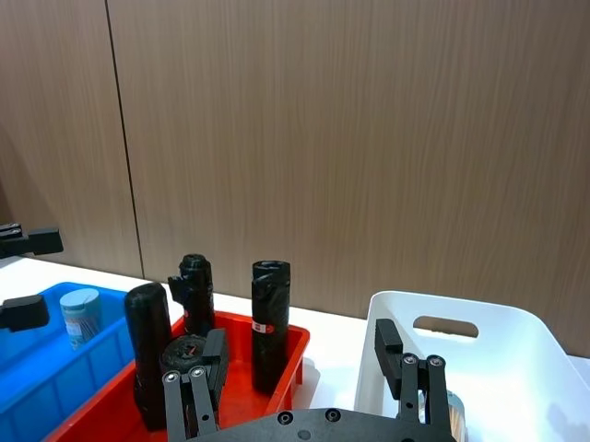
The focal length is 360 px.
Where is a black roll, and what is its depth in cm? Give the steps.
Pixel: (271, 275)
Edge pixels: (253, 327), (287, 327)
Apparent span = 287 − 253 = 34 px
Real span ≈ 4.0 cm
Distance from the camera = focal length × real span ÷ apparent span = 360 × 4.0 ÷ 34 = 42.4 cm
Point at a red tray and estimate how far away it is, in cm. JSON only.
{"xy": [109, 418], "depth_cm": 36.2}
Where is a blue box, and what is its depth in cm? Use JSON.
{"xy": [48, 378], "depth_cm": 37.6}
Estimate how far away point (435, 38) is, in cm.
45.5
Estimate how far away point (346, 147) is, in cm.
53.5
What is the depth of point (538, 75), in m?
0.430
